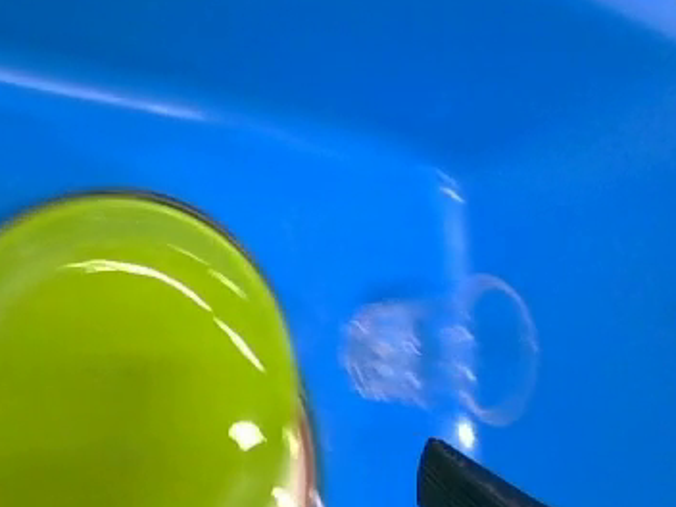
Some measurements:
What about the lime-green plate at pixel (x=96, y=419), within 23 cm of the jaw tips? Answer: yep
